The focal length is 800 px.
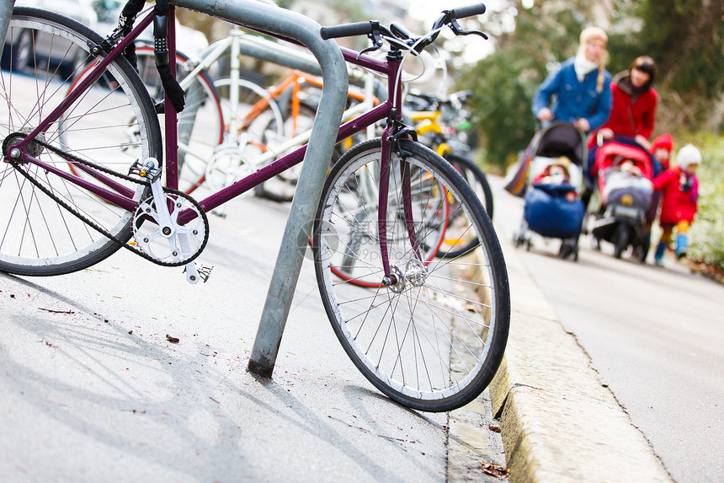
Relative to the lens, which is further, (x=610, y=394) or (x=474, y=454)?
(x=610, y=394)

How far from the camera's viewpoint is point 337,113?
2.72 meters

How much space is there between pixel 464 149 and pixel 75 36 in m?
6.09

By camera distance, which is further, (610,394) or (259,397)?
(610,394)

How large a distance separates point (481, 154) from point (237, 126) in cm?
2385

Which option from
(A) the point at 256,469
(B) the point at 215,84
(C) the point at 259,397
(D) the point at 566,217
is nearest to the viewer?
(A) the point at 256,469

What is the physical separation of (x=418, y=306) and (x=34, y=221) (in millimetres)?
1895

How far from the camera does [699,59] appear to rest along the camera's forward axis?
22.3 metres

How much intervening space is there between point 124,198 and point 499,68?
25127mm

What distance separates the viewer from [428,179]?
3.05 metres

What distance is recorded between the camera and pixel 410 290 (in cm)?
298

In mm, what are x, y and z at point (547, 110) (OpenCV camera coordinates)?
(1870, -1314, 8039)

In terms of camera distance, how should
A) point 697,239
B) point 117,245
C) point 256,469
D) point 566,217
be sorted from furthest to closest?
point 697,239 → point 566,217 → point 117,245 → point 256,469

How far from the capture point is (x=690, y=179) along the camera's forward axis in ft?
32.0

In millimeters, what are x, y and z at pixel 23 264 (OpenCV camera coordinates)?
(-1319, 88, 3105)

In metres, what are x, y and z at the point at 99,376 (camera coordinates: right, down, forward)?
(-0.78, 0.40, 2.38)

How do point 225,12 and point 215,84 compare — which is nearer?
point 225,12

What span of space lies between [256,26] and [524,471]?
1.72m

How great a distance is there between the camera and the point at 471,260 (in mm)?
6465

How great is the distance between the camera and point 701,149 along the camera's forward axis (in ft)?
52.6

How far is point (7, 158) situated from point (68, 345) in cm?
92

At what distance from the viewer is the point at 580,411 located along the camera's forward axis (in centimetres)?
287

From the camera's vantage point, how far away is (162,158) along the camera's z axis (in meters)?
3.05
